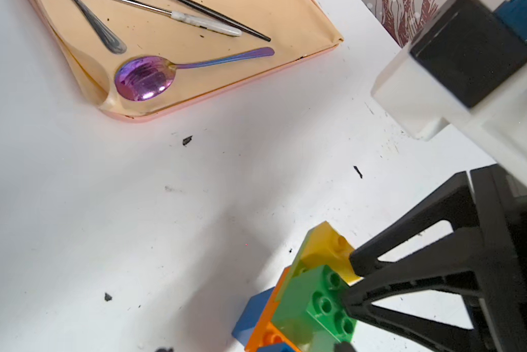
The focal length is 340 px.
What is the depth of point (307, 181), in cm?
36.6
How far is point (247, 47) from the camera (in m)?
0.409
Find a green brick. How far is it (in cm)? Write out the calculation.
Pixel: (311, 318)
Edges: (272, 322), (341, 304)
Size in pixels = √((341 - 272)² + (322 - 304)²) = 71 px
Real size ≈ 4.1 cm
Depth = focal length · real size / size in pixels = 340 · 4.1 / 71 = 19.6 cm
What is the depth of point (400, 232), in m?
0.192
